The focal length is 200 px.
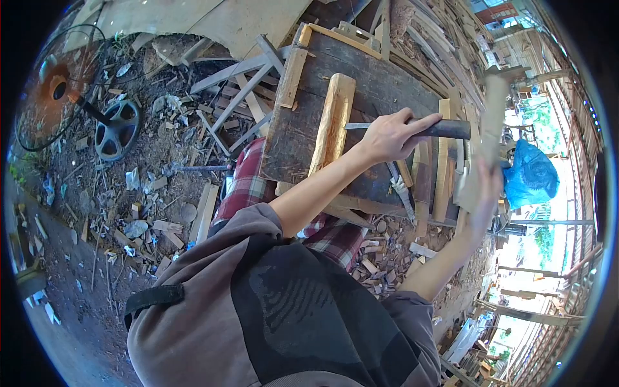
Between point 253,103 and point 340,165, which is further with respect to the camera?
point 253,103

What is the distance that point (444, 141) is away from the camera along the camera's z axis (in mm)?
488

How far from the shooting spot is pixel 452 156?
1.599ft

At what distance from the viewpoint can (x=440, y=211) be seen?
1.673 ft

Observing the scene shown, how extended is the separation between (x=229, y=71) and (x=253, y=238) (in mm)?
828

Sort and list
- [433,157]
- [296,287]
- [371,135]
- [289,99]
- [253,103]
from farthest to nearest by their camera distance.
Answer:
[253,103] > [433,157] > [289,99] > [371,135] > [296,287]

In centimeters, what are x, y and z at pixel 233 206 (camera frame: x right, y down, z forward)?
(-19.6, 2.2, 50.0)

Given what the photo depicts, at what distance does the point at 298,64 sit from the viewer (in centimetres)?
36.1

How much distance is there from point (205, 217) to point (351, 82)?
904 mm

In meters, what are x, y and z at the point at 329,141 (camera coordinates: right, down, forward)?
(0.044, -0.112, 0.379)

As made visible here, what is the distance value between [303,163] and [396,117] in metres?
0.201

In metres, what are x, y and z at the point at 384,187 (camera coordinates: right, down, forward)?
(0.187, -0.026, 0.455)

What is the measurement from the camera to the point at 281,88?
14.14 inches

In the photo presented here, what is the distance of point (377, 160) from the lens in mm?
323

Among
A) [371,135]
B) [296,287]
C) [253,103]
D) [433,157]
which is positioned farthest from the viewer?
[253,103]

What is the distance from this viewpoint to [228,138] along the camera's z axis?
995 mm

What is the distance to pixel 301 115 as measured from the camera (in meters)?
0.382

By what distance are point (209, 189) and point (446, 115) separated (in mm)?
1105

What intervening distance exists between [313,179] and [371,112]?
246 mm

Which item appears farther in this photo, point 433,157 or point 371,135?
point 433,157

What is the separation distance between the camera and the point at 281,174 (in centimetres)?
38.1

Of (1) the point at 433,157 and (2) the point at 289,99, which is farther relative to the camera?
(1) the point at 433,157

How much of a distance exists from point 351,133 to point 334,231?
33.2cm
